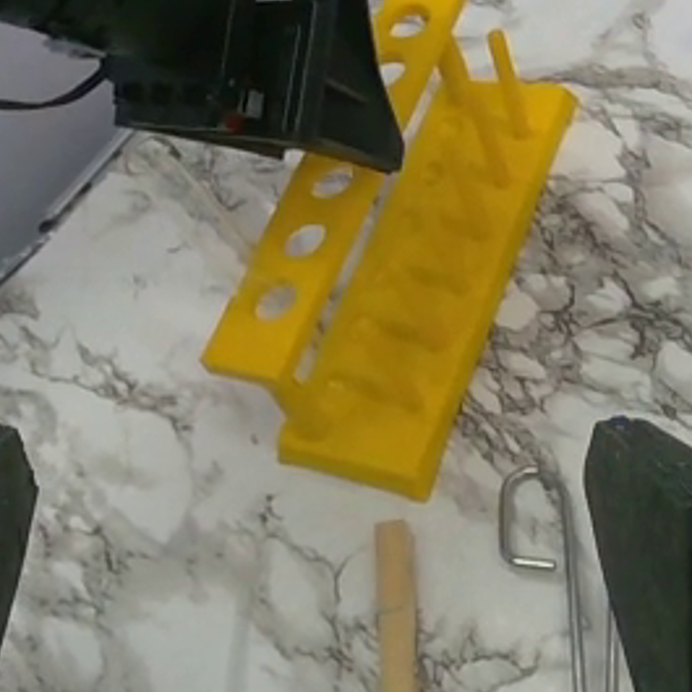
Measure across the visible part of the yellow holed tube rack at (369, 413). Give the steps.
Actual span ~ 20.7 cm
Opposite edges: (302, 462), (457, 49)
Span in the image = sqrt((457 - 302)**2 + (462 - 49)**2) = 441 px
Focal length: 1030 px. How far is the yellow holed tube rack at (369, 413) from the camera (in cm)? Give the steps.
Depth = focal length * actual span / span in the image = 1030 * 20.7 / 441 = 48.3 cm
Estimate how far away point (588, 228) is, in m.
0.50
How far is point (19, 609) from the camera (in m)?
0.50
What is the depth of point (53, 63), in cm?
66.3
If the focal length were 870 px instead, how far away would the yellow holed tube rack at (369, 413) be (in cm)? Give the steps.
Depth = focal length * actual span / span in the image = 870 * 20.7 / 441 = 40.8 cm
